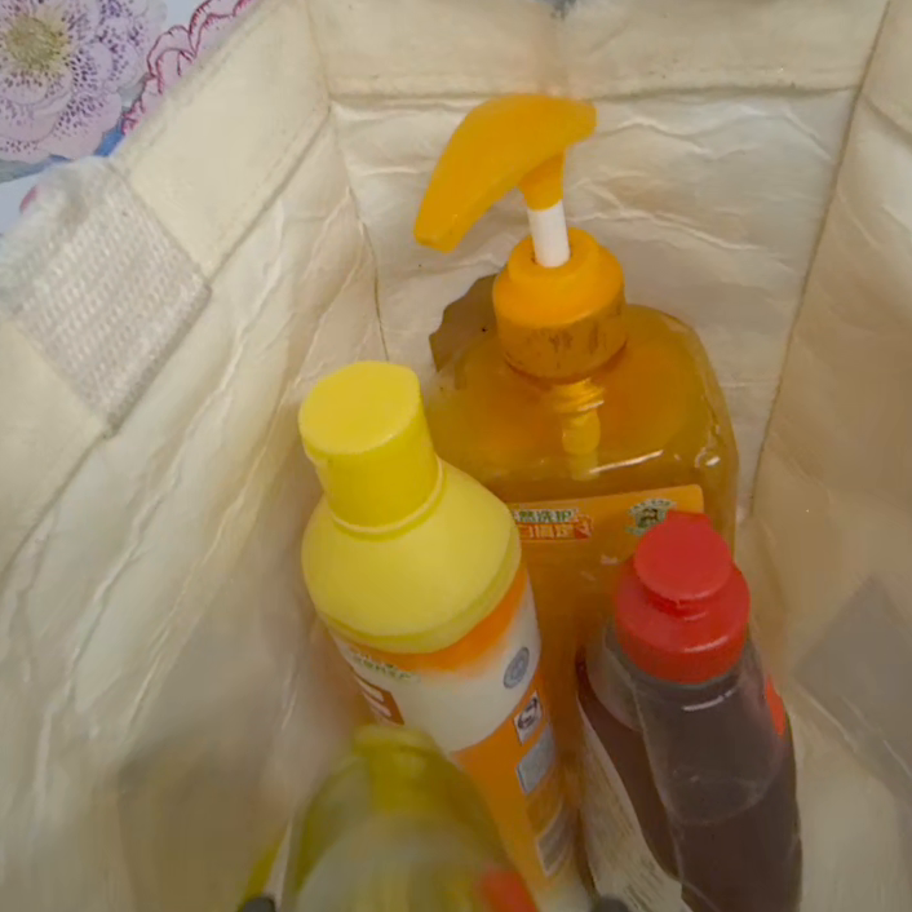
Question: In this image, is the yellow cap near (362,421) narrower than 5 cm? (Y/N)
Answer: Y

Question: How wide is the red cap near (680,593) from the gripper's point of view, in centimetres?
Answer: 3 cm or so.

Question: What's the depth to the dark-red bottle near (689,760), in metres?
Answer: Roughly 0.20 m from the viewpoint.

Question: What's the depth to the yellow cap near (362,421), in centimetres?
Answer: 18 cm or so.

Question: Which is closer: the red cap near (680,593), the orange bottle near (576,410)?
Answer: It looks like the red cap is nearer.

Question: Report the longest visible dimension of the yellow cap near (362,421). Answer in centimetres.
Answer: I'd put the yellow cap near (362,421) at 3 cm.

